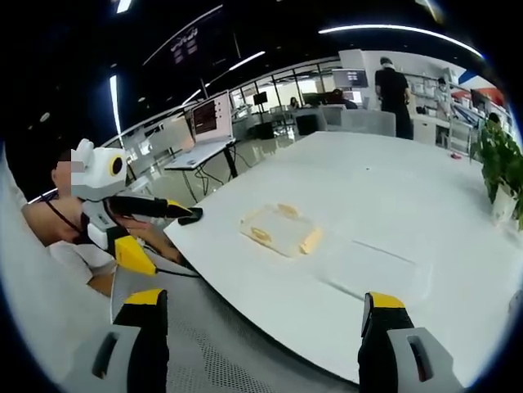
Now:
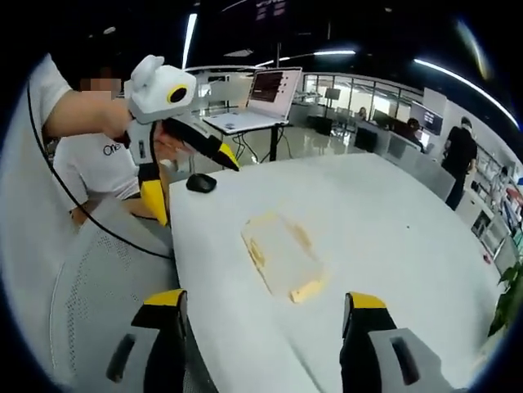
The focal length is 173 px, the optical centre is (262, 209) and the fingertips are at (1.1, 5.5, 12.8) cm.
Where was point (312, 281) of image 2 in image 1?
[311, 233]
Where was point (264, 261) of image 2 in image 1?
[269, 237]
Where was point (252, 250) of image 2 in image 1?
[256, 236]
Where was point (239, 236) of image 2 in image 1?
[240, 233]
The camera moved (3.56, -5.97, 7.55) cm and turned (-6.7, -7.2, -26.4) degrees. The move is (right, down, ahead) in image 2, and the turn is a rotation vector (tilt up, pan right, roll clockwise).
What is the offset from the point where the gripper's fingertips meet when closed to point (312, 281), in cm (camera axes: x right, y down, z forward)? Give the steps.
Same point in image 1: (311, 233)
Lens distortion: too large to triangulate
Estimated depth ≈ 26.9 cm
Right of the camera ≈ 8.6 cm
Down from the camera ≈ 12.4 cm
From the fingertips = (right, down, depth) − fingertips = (8.6, 12.4, 26.9) − (1.1, 5.5, 12.8) = (7.5, 6.9, 14.1) cm
Between the fingers? no
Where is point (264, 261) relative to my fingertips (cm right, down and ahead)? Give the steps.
Same point in image 1: (269, 237)
Lens distortion: small
Without the rotation = (269, 237) rotated by (6.7, 7.2, 26.4) degrees = (281, 222)
Shift in y = 222 − 261 = -39 px
Pixels from centre = 222 − 209 = 13 px
Depth = (focal length × move down − pixels from centre × move ahead) ÷ shift = (173 × (-5.97) − 13 × 7.55) ÷ (-39) = (-1032.81 − 98.15) ÷ (-39) = -1130.96 ÷ (-39) = 29.0 cm
Right of the camera ≈ 0.3 cm
Down from the camera ≈ 9.0 cm
From the fingertips = (right, down, depth) − fingertips = (0.3, 9.0, 29.0) − (1.1, 5.5, 12.8) = (-0.8, 3.5, 16.2) cm
Between the fingers? no
